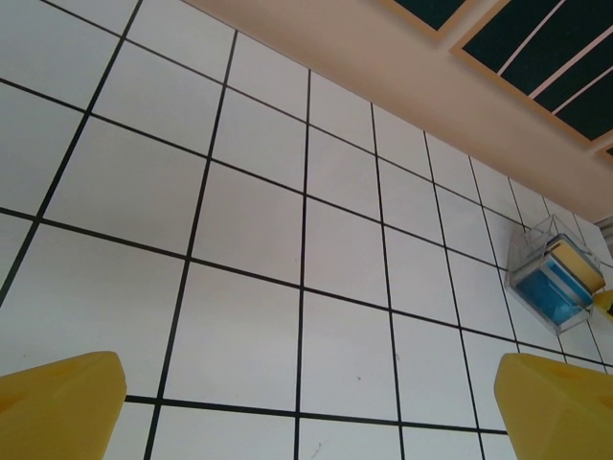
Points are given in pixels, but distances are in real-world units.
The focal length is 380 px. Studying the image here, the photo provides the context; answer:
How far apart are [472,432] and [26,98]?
1.546 feet

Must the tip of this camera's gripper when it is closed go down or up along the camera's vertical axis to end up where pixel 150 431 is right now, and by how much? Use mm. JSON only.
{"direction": "down", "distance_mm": 86}

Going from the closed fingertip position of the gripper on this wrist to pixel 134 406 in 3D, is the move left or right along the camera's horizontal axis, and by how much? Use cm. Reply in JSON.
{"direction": "left", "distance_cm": 10.4}

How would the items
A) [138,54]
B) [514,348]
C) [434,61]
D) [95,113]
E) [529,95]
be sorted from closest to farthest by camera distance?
1. [95,113]
2. [138,54]
3. [514,348]
4. [434,61]
5. [529,95]

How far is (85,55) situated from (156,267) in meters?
0.199

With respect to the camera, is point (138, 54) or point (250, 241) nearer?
point (250, 241)

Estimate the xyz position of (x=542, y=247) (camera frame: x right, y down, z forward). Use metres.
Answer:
(0.319, 0.021, 0.503)

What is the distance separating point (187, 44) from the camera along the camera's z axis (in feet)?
1.275

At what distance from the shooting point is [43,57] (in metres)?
0.299

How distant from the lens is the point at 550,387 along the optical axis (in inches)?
2.93

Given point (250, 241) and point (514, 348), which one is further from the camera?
point (514, 348)

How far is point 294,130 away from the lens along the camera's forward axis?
415mm

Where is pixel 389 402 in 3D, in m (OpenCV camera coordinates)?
(0.073, 0.145, 0.323)

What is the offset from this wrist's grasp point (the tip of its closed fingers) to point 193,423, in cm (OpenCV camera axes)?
(-7.2, 8.8, 14.6)

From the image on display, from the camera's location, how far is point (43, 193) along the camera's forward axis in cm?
25.4

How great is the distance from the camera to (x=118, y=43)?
0.343m

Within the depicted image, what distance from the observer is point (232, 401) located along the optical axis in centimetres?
25.8

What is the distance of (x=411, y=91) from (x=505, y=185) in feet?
0.792

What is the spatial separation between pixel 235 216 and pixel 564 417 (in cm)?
28.2

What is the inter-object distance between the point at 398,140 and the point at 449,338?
0.877 feet

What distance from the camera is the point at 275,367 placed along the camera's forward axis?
28.5cm

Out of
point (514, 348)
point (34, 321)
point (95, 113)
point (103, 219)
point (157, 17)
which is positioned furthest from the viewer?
point (514, 348)

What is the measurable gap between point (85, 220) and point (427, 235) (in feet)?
1.175

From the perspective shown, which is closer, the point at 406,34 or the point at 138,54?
the point at 138,54

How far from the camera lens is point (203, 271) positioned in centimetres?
28.8

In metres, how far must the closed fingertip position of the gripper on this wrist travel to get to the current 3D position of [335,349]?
0.235

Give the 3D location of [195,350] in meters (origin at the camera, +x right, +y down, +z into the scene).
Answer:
(-0.075, 0.081, 0.260)
